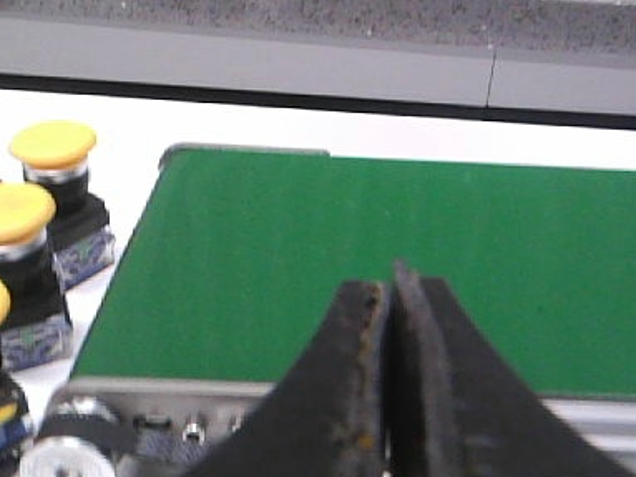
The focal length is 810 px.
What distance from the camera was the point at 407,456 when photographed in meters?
0.107

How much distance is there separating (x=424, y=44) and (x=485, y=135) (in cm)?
7.8

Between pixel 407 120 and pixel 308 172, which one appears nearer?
pixel 308 172

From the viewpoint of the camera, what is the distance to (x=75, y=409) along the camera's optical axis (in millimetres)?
265

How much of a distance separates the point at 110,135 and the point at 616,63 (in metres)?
0.350

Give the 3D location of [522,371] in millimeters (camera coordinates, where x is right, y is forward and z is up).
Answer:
(69, 279, -45)

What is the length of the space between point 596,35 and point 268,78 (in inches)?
9.22

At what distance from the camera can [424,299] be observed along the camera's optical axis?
114mm

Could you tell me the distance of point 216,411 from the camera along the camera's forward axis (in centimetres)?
27.1

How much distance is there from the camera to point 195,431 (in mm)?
273

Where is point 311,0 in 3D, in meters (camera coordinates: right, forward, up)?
(-0.005, 0.539, 0.160)

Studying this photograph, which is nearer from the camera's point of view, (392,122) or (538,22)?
(538,22)

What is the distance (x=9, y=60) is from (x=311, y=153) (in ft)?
1.014

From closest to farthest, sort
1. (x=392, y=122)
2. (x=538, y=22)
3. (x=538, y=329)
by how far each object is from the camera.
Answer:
(x=538, y=329)
(x=538, y=22)
(x=392, y=122)

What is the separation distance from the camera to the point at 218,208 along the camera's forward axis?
355 mm

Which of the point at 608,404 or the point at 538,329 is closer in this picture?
the point at 608,404

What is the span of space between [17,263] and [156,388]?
0.358 ft

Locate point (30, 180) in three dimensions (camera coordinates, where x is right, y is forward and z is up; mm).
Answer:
(-131, 388, 28)

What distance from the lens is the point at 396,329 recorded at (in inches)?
4.79

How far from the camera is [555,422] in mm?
80

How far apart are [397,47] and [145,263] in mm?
301

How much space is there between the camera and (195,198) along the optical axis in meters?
0.361

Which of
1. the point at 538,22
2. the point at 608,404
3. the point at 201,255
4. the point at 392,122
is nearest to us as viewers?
the point at 608,404
